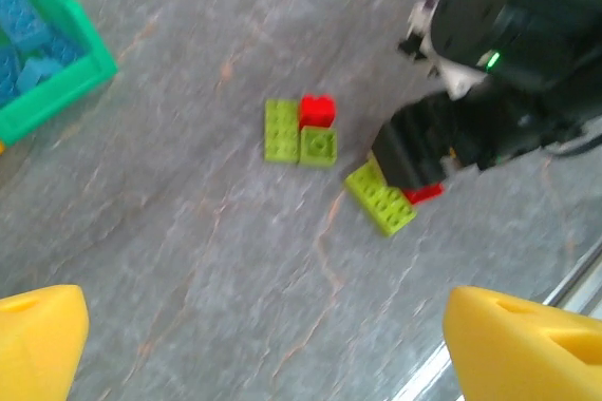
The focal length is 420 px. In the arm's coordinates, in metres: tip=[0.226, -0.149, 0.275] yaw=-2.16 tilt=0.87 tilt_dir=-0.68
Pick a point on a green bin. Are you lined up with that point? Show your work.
Green bin: pixel (83, 55)
Where the gripper would land if lowered straight down: (233, 326)
Error right in the picture ~ -0.152 m
Error up in the picture ~ 0.246 m
Picture right, in the arm's axes = (cos(yaw), sin(yaw)) = (cos(-2.16), sin(-2.16)) = (-0.556, -0.831)
Picture up, in the arm's axes = (-sin(yaw), cos(yaw)) = (0.831, -0.556)
Move = error right * picture right + error up * picture up = -0.152 * (-0.556, -0.831) + 0.246 * (0.831, -0.556) = (0.289, -0.010) m
Goal = tip + move = (0.226, -0.149) + (0.289, -0.010) = (0.515, -0.159) m
Length of the move = sqrt(0.289**2 + (-0.010)**2) = 0.289 m
Lined up (within 0.02 m)? 0.289 >= 0.02, so no
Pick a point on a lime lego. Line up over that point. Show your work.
Lime lego: pixel (282, 129)
Where the gripper would land if lowered straight down: (233, 326)
Error right in the picture ~ 0.044 m
Error up in the picture ~ 0.177 m
Picture right, in the arm's axes = (cos(yaw), sin(yaw)) = (cos(-2.16), sin(-2.16)) = (-0.556, -0.831)
Picture up, in the arm's axes = (-sin(yaw), cos(yaw)) = (0.831, -0.556)
Move = error right * picture right + error up * picture up = 0.044 * (-0.556, -0.831) + 0.177 * (0.831, -0.556) = (0.123, -0.135) m
Goal = tip + move = (0.226, -0.149) + (0.123, -0.135) = (0.349, -0.284) m
Length of the move = sqrt(0.123**2 + (-0.135)**2) = 0.183 m
Lined up before moving (within 0.02 m)? 0.183 >= 0.02, so no
